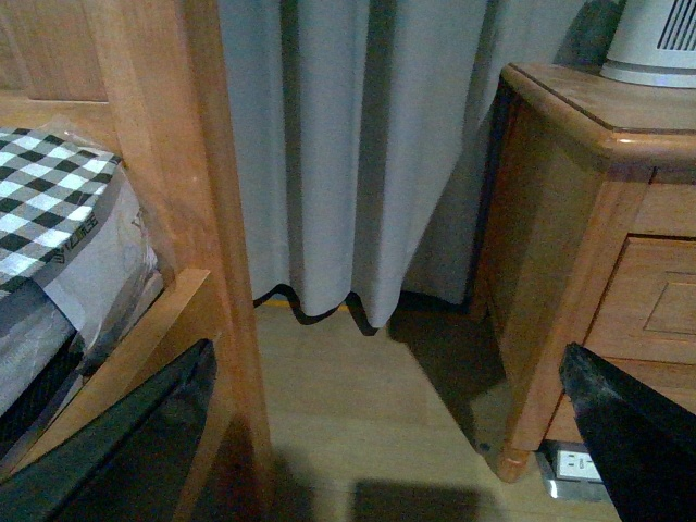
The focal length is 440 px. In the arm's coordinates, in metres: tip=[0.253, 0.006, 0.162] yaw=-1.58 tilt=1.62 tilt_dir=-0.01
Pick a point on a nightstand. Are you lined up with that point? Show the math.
Nightstand: pixel (576, 218)
Going straight down, the gripper lands: below the picture
Error right in the picture ≈ 0.216 m
Error up in the picture ≈ 0.314 m
Picture right, in the arm's axes = (cos(yaw), sin(yaw)) = (cos(-1.58), sin(-1.58)) = (-0.009, -1.000)
Picture up, in the arm's axes = (-sin(yaw), cos(yaw)) = (1.000, -0.009)
Move = error right * picture right + error up * picture up = 0.216 * (-0.009, -1.000) + 0.314 * (1.000, -0.009) = (0.312, -0.219) m
Target = tip + move = (0.253, 0.006) + (0.312, -0.219) = (0.565, -0.213) m
Distance to move = sqrt(0.312^2 + (-0.219)^2) = 0.381 m
Lined up (within 0.02 m)? 0.381 >= 0.02, so no
